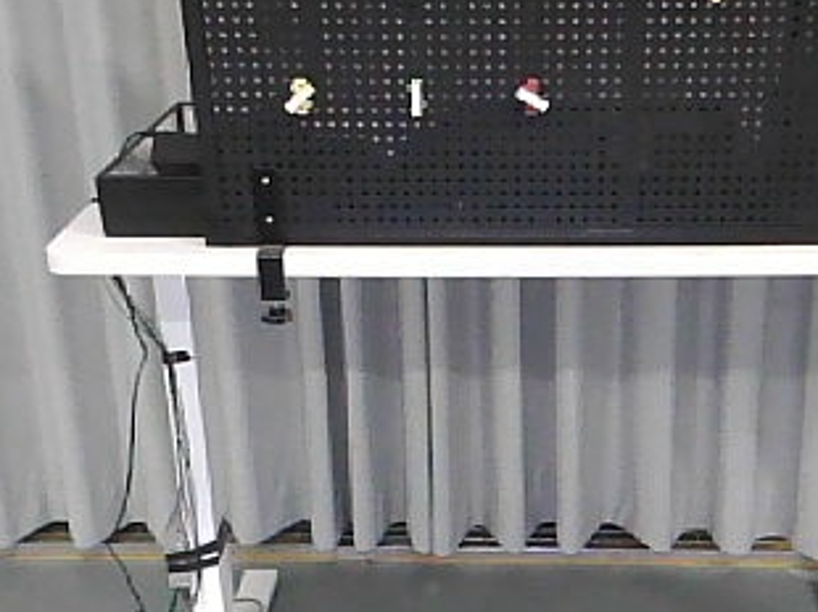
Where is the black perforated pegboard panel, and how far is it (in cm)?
(436, 30), 137.3 cm
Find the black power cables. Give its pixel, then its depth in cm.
(188, 536), 190.9 cm
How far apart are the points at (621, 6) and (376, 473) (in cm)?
120.6
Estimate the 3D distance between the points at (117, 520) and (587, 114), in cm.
139.1
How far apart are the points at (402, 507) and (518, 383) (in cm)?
35.5
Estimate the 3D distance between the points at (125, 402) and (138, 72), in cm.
60.6
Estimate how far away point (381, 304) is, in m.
2.307
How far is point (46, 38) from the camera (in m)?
2.149
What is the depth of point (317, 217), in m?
1.489
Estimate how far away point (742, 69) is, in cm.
139.5
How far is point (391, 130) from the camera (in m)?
1.427
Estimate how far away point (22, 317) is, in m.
2.380
